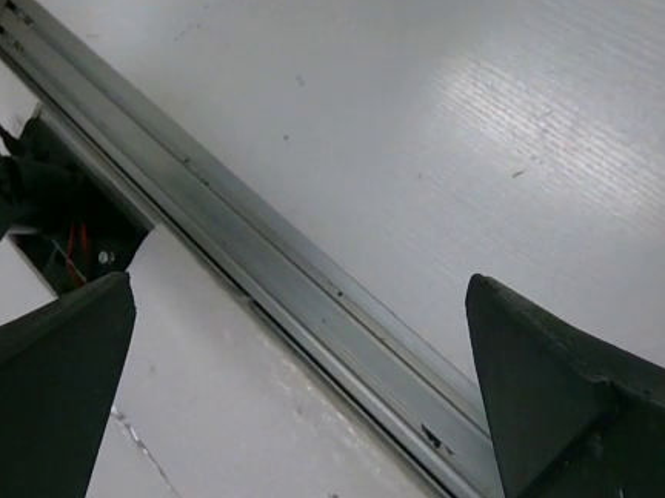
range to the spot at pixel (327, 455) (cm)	38
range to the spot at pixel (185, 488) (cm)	45
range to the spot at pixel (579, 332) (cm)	11
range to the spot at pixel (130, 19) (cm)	51
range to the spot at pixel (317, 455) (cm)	38
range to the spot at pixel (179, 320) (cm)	45
